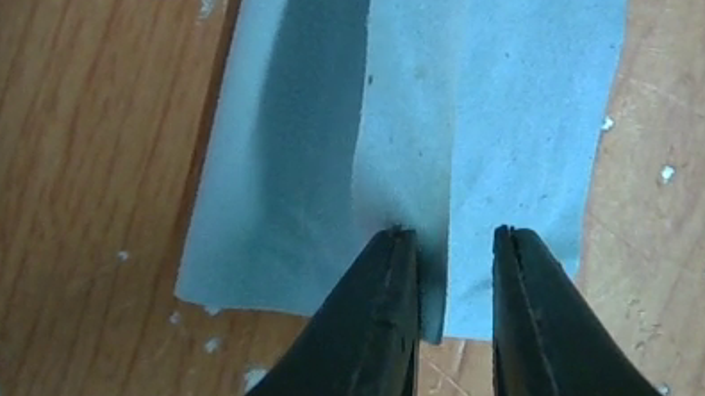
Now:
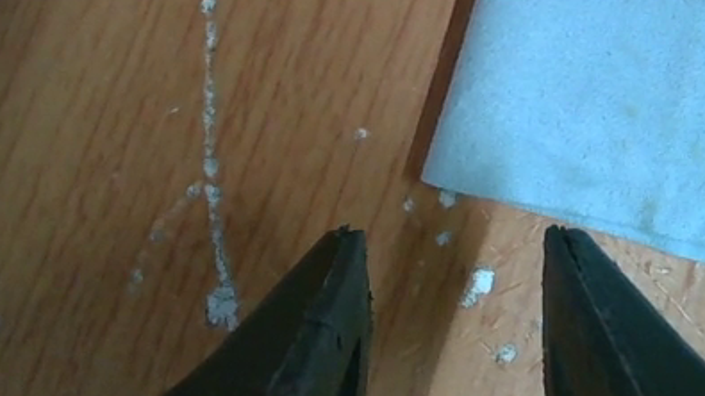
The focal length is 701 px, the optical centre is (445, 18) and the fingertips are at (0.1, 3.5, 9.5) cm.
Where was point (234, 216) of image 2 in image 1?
[1, 352]
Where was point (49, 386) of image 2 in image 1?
out of view
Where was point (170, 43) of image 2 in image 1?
out of view
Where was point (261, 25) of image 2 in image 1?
[12, 167]
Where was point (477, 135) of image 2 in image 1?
[225, 247]
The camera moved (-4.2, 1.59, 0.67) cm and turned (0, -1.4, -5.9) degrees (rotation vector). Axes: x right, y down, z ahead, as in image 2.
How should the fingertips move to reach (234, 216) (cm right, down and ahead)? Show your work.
In image 1: (1, 352)
Lens distortion: small
Without the rotation = (1, 352) rotated by (0, 1.4, 5.9) degrees = (-7, 301)
Disparity in x = -7 − 234 = -241 px
Pixels from centre = -7 − 445 = -452 px
Depth = (focal length × move right − pixels from centre × move ahead) / disparity = (701 × (-4.2) − (-452) × 0.67) / (-241) = (-2944.2 − (-302.84)) / (-241) = -2641.36 / (-241) = 11.0 cm
Right of the camera = (x − centre x) × depth / focal length = (234 − 445) × 11.0 / 701 = -3.3 cm
Down from the camera = (y − centre y) × depth / focal length = (216 − 18) × 11.0 / 701 = 3.1 cm
Offset = (right, down, depth) − fingertips = (-3.3, 3.1, 11.0) − (0.1, 3.5, 9.5) = (-3.4, -0.4, 1.5) cm
Is that point where the fingertips would close? maybe
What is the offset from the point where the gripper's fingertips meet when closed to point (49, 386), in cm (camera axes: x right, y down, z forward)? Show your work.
In image 1: out of view, so can't triangulate
Estimated depth ≈ 10.2 cm
Right of the camera = (x − centre x) × depth / focal length = (49 − 445) × 10.2 / 701 = -5.8 cm
Down from the camera = (y − centre y) × depth / focal length = (386 − 18) × 10.2 / 701 = 5.4 cm
Offset = (right, down, depth) − fingertips = (-5.8, 5.4, 10.2) − (0.1, 3.5, 9.5) = (-5.9, 1.9, 0.7) cm
Is that point where the fingertips would close? no
